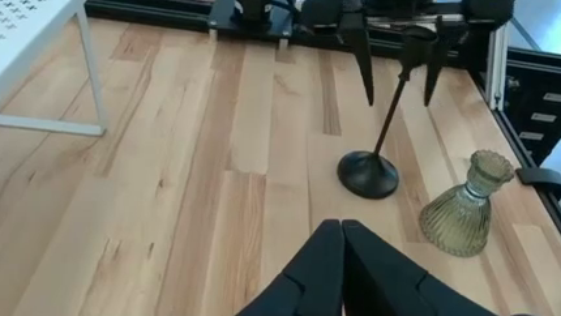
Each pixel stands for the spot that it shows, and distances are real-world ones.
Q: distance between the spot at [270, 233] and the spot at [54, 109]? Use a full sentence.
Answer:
A straight line from the spot at [270, 233] to the spot at [54, 109] would be 0.300 m long.
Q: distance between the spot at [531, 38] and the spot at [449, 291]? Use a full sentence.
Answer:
A straight line from the spot at [531, 38] to the spot at [449, 291] would be 3.685 m long.
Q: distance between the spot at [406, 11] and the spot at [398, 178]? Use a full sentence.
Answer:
A straight line from the spot at [406, 11] to the spot at [398, 178] would be 0.183 m long.
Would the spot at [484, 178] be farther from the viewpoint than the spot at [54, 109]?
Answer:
no
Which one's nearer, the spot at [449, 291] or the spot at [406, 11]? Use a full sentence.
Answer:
Between the spot at [406, 11] and the spot at [449, 291], the nearer to the camera turns out to be the spot at [449, 291].
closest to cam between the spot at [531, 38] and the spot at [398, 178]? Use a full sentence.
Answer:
Of the two, the spot at [531, 38] and the spot at [398, 178], the one nearest the camera is the spot at [398, 178].
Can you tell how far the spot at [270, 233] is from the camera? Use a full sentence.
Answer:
The distance between the lens and the spot at [270, 233] is 0.405 m.
